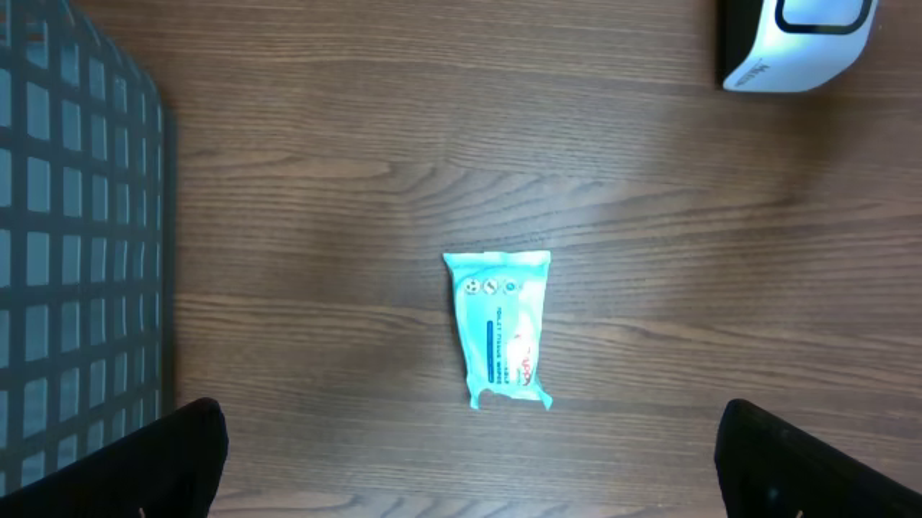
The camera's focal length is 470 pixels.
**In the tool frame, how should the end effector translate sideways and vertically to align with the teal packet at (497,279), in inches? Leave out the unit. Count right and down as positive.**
(+1.1, +4.2)

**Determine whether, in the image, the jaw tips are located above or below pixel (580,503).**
Above

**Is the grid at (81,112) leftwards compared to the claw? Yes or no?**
Yes

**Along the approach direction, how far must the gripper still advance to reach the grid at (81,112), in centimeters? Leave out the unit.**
19.9

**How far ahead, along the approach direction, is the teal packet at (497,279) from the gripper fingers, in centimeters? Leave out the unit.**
26.1

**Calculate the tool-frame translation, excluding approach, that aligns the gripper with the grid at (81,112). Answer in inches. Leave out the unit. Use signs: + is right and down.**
(-8.4, -1.3)

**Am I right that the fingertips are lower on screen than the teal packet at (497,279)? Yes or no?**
Yes

